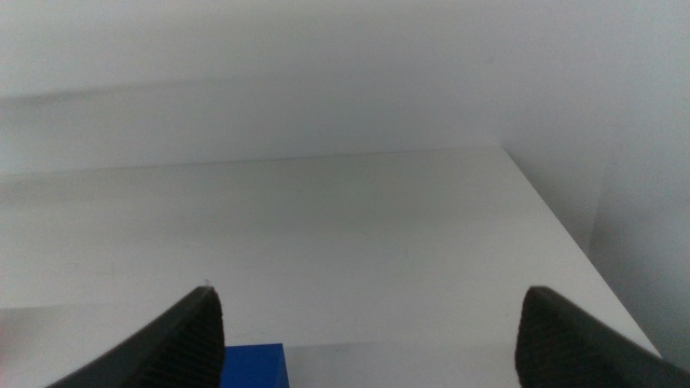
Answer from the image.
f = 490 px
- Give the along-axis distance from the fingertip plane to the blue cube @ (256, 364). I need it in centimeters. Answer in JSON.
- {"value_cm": 12.4}
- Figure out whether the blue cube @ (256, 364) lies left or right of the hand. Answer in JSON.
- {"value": "left"}
